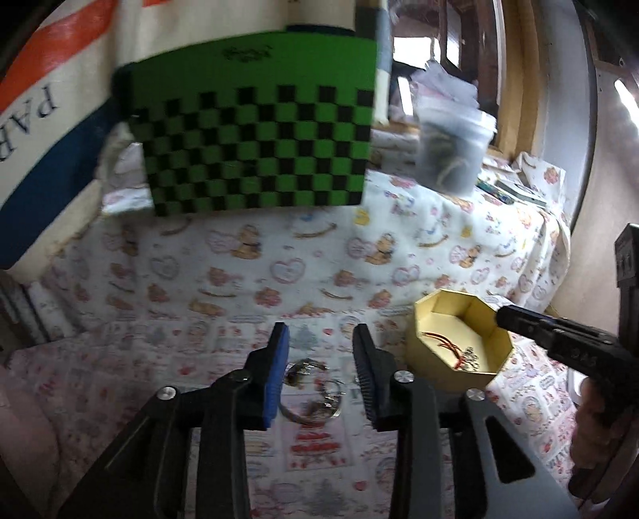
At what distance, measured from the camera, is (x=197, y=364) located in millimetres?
209

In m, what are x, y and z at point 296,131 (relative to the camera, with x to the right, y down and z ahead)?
(-0.014, -0.091, 0.146)

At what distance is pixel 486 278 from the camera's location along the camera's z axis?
298mm

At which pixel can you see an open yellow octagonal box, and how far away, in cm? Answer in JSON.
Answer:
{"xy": [459, 343], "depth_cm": 24.1}

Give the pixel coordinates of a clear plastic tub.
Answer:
(451, 152)

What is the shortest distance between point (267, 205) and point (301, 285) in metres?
0.105

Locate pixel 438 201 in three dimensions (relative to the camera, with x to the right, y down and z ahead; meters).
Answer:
(0.122, -0.066, 0.220)

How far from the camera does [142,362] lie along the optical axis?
0.198 meters

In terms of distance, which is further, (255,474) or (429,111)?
(429,111)

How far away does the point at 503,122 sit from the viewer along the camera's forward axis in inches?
12.21

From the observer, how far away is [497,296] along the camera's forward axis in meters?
0.320

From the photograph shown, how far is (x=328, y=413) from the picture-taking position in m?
0.183

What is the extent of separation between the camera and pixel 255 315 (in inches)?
10.67

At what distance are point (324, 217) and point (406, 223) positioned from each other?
0.082m

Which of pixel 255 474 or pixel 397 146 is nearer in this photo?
pixel 255 474

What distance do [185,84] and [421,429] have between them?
209 millimetres

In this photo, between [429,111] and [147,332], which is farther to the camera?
[147,332]

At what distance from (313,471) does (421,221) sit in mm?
245

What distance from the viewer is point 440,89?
30.7cm
